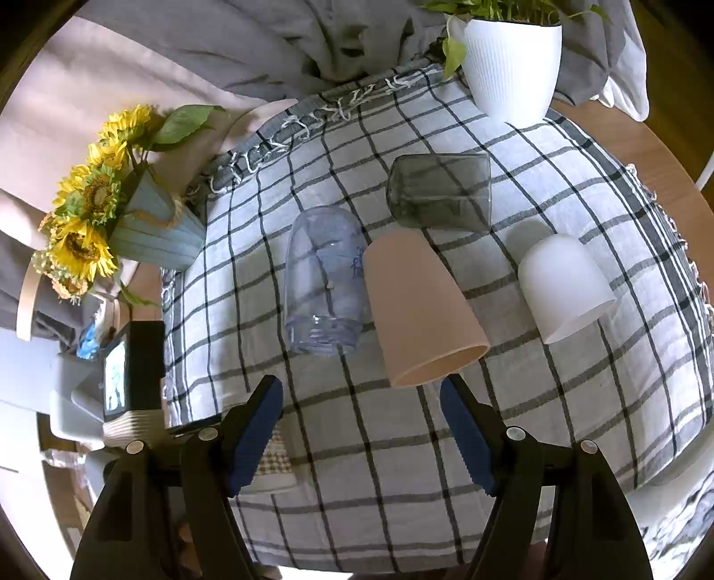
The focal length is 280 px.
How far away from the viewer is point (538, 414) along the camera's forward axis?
17.5 cm

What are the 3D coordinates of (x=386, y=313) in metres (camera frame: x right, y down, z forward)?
(0.018, 0.005, 0.187)

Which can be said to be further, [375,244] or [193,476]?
[375,244]

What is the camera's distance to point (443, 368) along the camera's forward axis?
21.1cm

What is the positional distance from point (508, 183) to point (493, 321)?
0.153 meters

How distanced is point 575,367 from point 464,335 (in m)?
0.121

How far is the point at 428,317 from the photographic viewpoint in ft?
0.552

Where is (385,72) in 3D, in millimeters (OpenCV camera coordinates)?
(40, -373, 318)

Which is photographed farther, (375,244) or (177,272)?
(177,272)

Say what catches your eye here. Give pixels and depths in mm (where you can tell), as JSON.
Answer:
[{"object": "pink cup", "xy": [424, 308], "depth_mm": 172}, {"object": "smoky grey glass", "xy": [440, 192]}, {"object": "white plant pot", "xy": [511, 63]}, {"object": "frosted white cup", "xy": [565, 286], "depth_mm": 144}, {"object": "clear cup", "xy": [324, 286]}, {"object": "checked cloth", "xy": [558, 402], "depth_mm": 171}]

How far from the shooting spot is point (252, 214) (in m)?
0.366

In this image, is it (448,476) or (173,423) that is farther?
(173,423)

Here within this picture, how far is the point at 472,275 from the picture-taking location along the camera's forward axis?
23.0 centimetres

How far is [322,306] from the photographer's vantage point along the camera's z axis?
206mm

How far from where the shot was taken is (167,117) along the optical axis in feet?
0.830

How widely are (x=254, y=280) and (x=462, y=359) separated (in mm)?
254

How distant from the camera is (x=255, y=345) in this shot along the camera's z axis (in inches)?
11.44

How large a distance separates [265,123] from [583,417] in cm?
57.4
